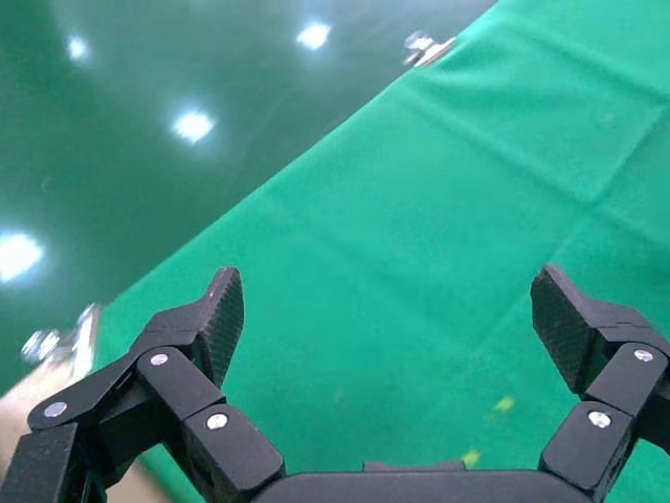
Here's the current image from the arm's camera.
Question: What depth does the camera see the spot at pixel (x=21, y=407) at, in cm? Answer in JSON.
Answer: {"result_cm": 45.1}

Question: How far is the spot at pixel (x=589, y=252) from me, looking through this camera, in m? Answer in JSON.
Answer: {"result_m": 0.540}

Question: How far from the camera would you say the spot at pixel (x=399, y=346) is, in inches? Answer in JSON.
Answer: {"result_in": 19.0}

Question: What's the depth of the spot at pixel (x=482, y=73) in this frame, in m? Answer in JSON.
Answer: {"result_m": 0.691}

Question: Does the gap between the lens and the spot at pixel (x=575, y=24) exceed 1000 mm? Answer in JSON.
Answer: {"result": false}

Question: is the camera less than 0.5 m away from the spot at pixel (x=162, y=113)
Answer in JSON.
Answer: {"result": false}

